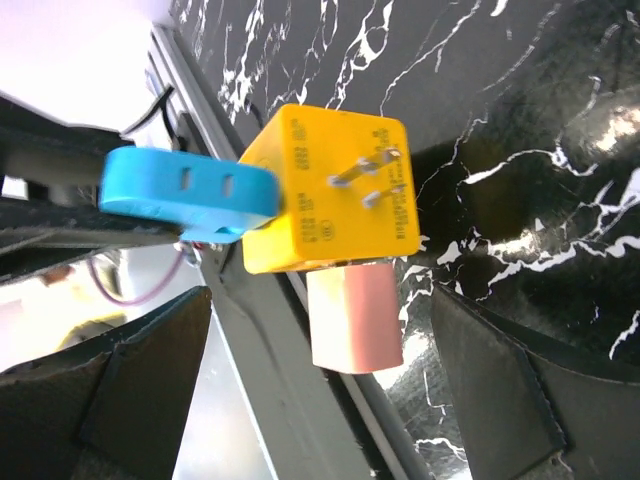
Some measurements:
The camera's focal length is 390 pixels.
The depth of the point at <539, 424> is 73 mm.
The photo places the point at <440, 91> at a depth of 181 mm.
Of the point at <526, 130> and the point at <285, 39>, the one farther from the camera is the point at <285, 39>.
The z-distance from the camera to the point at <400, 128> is 169 mm.
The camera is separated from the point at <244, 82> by 341 mm.
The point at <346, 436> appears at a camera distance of 248 mm.
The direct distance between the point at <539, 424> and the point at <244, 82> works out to 338 mm.
